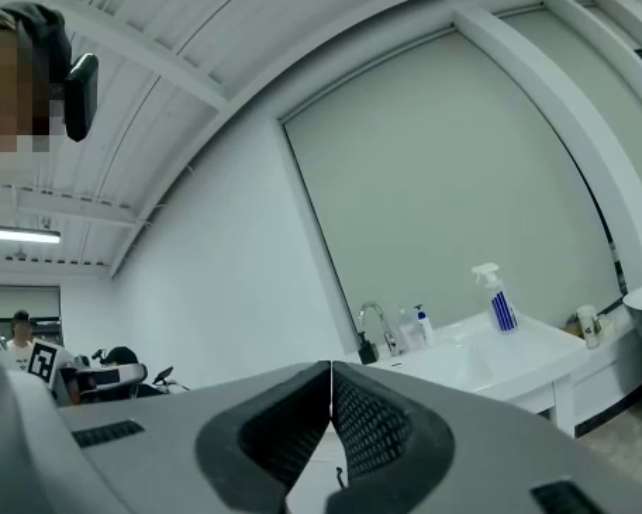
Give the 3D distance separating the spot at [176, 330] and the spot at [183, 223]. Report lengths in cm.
101.1 cm
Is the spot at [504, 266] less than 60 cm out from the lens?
No
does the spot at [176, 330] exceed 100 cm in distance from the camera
Yes
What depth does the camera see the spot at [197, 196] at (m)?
1.718 m
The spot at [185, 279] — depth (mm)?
1720 mm
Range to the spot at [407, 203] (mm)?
1063 mm
